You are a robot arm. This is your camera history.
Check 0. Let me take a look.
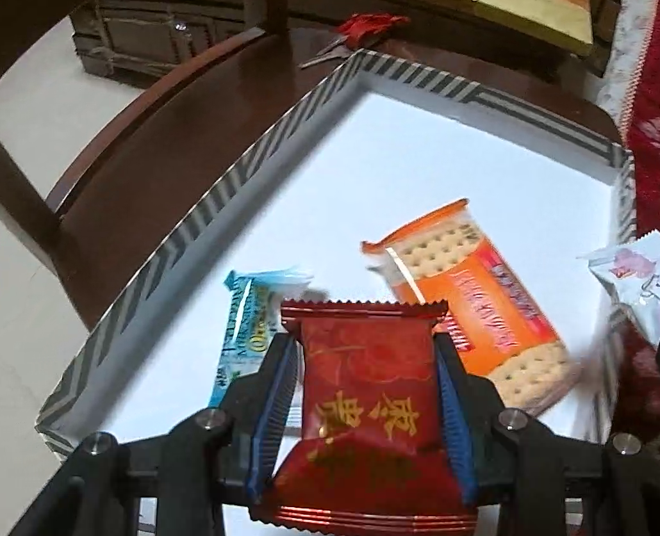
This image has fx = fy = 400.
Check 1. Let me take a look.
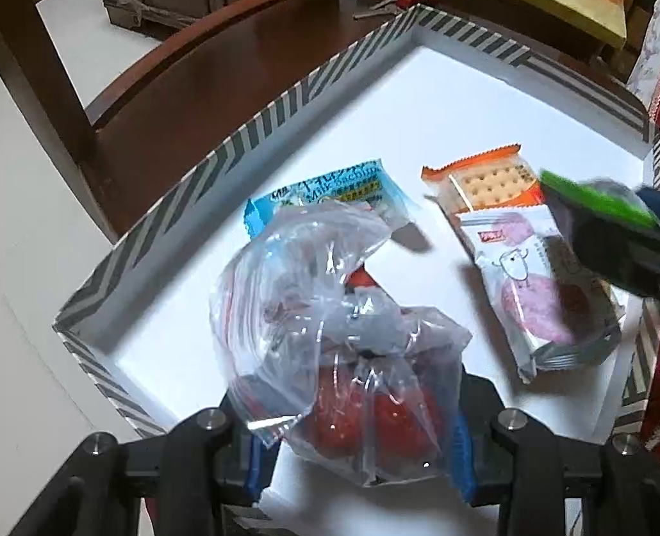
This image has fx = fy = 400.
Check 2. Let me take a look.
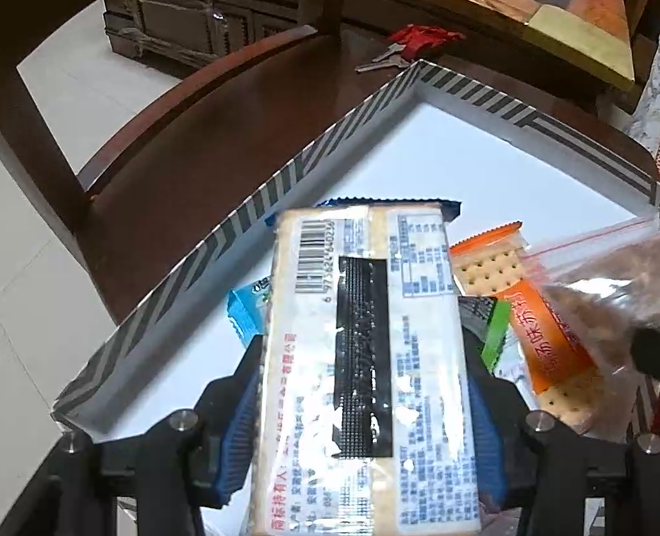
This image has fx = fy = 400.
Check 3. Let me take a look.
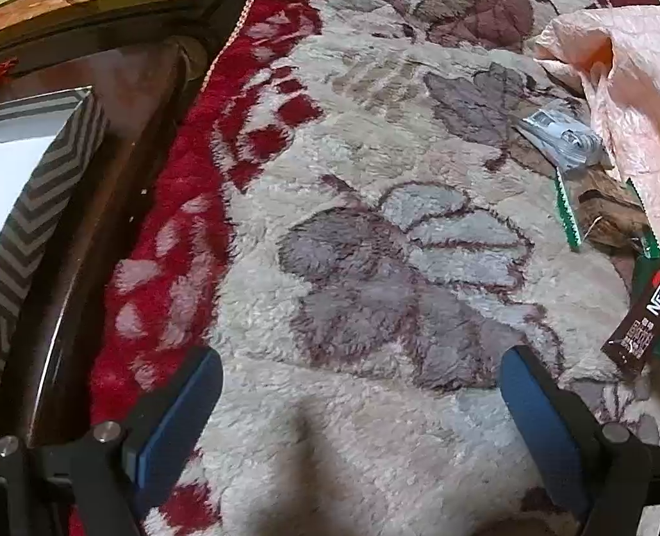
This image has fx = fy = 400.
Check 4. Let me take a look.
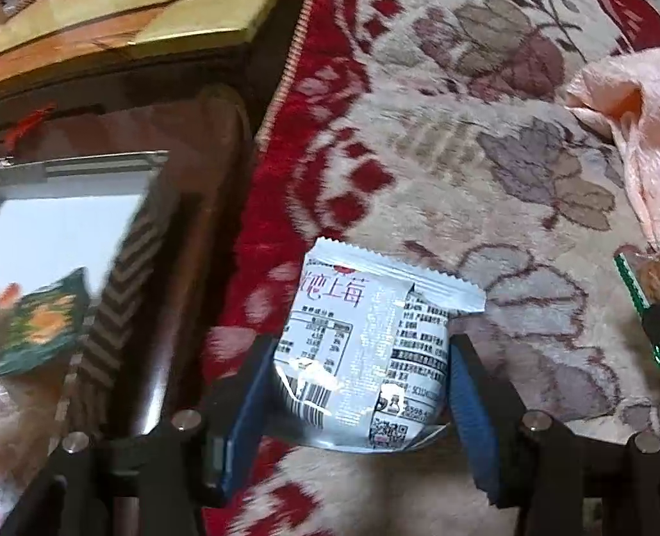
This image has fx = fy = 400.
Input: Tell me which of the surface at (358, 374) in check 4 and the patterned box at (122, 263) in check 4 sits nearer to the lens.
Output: surface at (358, 374) in check 4
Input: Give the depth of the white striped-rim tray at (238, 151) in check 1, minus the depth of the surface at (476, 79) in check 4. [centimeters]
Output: -17.1
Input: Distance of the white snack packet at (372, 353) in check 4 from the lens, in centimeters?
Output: 10.5
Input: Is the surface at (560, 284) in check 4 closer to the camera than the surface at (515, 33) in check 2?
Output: Yep.
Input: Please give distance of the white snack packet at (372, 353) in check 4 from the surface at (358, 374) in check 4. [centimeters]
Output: 0.7
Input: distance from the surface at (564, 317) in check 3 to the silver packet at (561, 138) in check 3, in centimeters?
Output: 12.6
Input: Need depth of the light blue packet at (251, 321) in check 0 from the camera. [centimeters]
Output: 17.1
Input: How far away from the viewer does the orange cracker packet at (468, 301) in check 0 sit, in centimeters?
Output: 17.6
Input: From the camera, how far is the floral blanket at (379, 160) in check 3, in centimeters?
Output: 22.1
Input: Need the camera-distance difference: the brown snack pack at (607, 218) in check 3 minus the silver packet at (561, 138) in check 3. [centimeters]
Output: -3.1
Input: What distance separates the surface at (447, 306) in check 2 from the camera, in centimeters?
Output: 10.6
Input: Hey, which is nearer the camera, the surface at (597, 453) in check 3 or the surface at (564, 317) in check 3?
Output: surface at (597, 453) in check 3
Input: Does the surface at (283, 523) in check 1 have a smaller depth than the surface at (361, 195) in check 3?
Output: Yep.
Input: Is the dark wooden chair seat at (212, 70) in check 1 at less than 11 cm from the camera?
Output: Nope.
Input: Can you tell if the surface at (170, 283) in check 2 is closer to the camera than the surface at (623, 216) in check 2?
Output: Yep.
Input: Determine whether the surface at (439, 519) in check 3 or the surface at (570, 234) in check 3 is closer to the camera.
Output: surface at (439, 519) in check 3
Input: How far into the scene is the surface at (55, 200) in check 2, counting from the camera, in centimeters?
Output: 20.5
